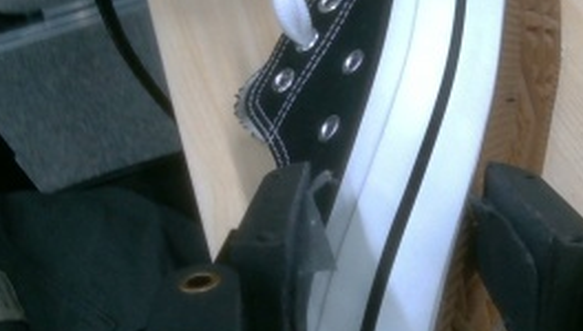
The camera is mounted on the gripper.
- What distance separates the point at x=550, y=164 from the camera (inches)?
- about 6.9 inches
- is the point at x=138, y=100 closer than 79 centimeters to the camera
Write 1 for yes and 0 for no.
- 0
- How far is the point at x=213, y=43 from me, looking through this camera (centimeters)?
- about 23.2 centimeters
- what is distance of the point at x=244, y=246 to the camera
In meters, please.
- about 0.074 meters
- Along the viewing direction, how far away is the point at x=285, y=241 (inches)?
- about 2.9 inches
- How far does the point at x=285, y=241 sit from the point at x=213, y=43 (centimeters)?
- about 17.5 centimeters
